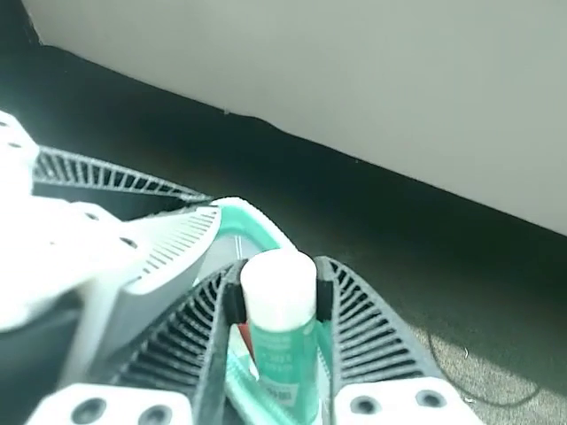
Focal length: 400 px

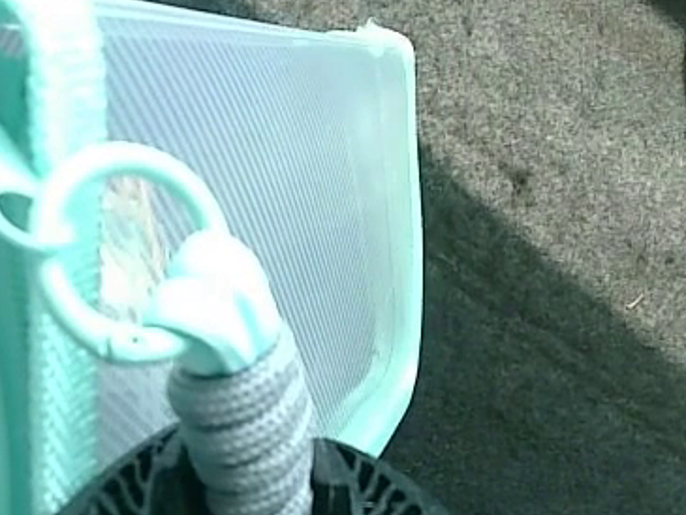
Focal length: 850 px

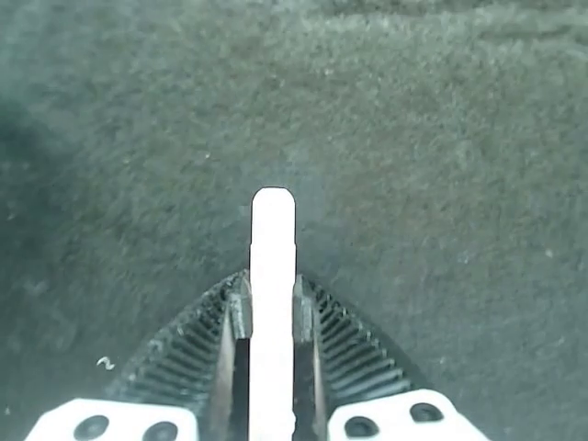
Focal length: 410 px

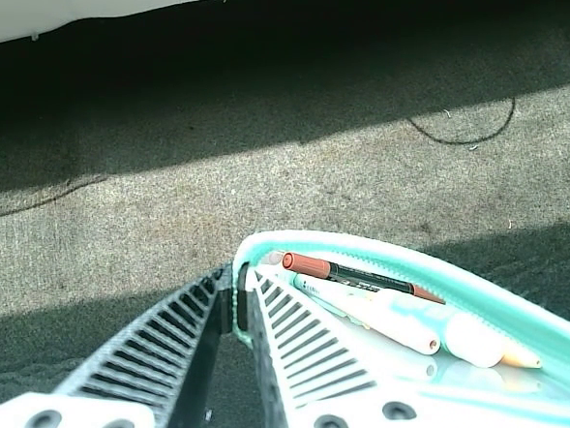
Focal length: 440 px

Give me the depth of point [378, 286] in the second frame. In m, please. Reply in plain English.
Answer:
The camera sees point [378, 286] in the second frame at a depth of 0.313 metres.
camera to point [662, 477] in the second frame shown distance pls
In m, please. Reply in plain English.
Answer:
Point [662, 477] in the second frame shown has a depth from the camera of 0.306 metres.
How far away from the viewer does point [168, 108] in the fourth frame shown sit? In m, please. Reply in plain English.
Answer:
Point [168, 108] in the fourth frame shown appears at a camera distance of 0.244 metres.
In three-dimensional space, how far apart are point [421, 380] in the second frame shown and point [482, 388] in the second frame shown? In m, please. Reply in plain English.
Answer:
Between point [421, 380] in the second frame shown and point [482, 388] in the second frame shown, the distance is 0.022 metres.
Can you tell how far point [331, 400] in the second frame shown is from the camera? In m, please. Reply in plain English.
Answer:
Point [331, 400] in the second frame shown has a depth from the camera of 0.296 metres.
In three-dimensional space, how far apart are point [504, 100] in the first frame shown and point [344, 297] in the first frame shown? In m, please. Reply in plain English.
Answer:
A string stretched from point [504, 100] in the first frame shown to point [344, 297] in the first frame shown would measure 0.311 metres.
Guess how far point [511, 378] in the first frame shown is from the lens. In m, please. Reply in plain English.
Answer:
Point [511, 378] in the first frame shown has a depth from the camera of 0.249 metres.
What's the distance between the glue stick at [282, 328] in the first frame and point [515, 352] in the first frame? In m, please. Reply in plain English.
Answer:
The segment joining the glue stick at [282, 328] in the first frame and point [515, 352] in the first frame has a length of 0.216 metres.
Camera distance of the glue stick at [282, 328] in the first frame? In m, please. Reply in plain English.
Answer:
The distance between the lens and the glue stick at [282, 328] in the first frame is 0.113 metres.
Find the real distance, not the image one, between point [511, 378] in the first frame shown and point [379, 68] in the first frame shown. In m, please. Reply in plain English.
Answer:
Point [379, 68] in the first frame shown lies at a distance from point [511, 378] in the first frame shown of about 0.275 metres.
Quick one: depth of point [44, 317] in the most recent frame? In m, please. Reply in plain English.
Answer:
The z-distance from the camera to point [44, 317] in the most recent frame is 0.233 metres.
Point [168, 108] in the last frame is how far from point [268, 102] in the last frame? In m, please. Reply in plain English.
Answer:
Measured in 3D, the distance from point [268, 102] in the last frame to point [168, 108] in the last frame is 0.056 metres.
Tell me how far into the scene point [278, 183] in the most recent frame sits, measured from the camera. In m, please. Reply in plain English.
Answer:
The distance from the camera to point [278, 183] in the most recent frame comes out to 0.236 metres.
